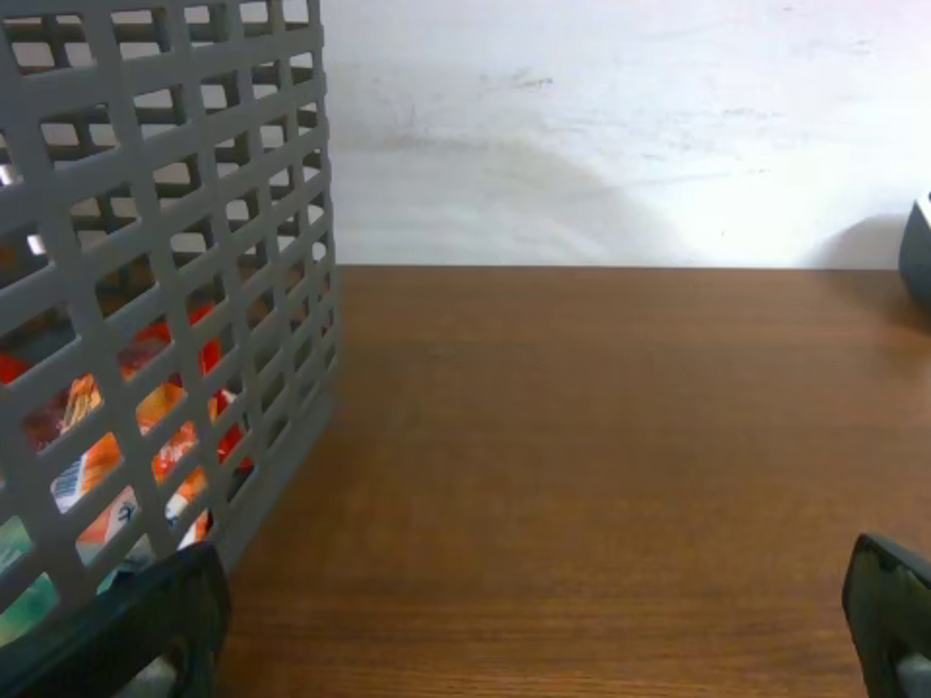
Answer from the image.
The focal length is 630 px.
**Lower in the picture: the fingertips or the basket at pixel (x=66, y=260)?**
The fingertips.

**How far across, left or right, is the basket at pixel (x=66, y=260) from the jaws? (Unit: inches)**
5.0 in left.

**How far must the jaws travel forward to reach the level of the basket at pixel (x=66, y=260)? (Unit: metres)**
0.090 m.

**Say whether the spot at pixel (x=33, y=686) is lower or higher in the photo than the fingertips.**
Lower.

